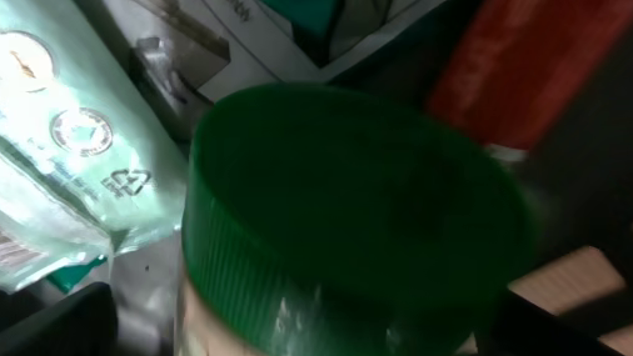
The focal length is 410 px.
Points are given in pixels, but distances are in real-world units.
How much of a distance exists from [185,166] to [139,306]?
0.09 metres

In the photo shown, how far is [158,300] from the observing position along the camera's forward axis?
0.530 feet

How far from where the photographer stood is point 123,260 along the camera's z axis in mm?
148

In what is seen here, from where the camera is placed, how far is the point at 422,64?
0.10 metres

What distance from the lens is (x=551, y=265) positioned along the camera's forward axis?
0.395ft

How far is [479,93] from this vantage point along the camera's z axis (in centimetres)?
9.8

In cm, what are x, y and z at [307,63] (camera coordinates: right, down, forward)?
(-0.2, -2.8, 9.9)

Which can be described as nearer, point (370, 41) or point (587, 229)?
point (370, 41)

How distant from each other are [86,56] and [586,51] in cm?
10.7

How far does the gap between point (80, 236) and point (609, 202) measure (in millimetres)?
148

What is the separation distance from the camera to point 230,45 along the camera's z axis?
0.308 ft

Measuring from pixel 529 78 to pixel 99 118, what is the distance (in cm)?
9.8

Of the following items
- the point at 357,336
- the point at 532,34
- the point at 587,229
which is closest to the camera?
the point at 357,336

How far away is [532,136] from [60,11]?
111mm

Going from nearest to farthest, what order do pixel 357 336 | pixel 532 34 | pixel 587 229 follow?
pixel 357 336, pixel 532 34, pixel 587 229

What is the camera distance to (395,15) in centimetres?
9.3

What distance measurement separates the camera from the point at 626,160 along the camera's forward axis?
4.39 inches

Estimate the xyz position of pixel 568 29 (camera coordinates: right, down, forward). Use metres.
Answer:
(0.052, -0.031, 0.085)

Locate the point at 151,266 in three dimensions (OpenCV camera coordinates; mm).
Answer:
(-62, 33, 150)

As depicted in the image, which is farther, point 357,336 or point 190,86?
point 190,86

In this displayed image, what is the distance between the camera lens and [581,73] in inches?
3.55

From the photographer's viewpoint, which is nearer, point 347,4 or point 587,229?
point 347,4

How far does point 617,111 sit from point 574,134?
0.41 inches
